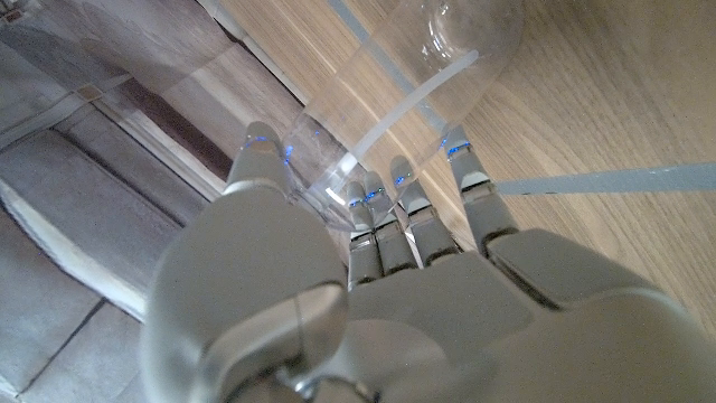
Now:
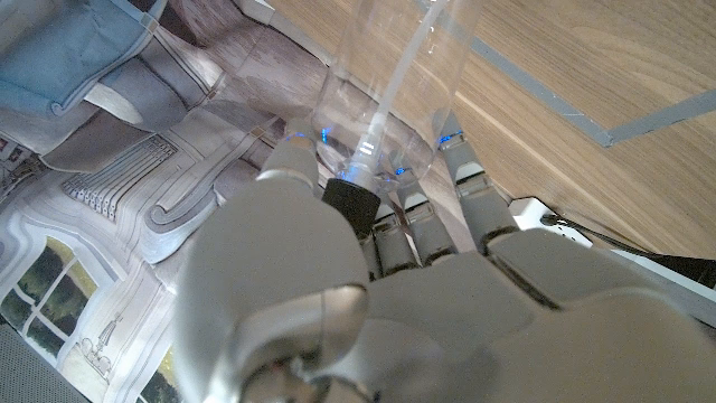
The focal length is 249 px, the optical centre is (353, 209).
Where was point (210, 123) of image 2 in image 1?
[5, 65]
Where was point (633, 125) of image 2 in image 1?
[515, 185]
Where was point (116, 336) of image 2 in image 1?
out of view
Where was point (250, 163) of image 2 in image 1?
[68, 139]
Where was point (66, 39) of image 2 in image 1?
out of view
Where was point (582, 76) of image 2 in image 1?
[476, 123]
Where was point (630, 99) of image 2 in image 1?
[515, 159]
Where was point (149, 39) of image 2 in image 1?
out of view
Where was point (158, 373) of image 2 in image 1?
out of view
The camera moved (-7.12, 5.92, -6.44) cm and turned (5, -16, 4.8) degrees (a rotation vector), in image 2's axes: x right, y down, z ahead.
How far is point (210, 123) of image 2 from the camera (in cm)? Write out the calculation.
Match in image 1: (5, 65)
Lens distortion: small, but non-square pixels can throw off triangulation
Estimated depth: about 54.9 cm
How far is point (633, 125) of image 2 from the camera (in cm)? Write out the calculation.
Match in image 1: (515, 185)
Lens distortion: small, but non-square pixels can throw off triangulation
Estimated depth: about 25.1 cm
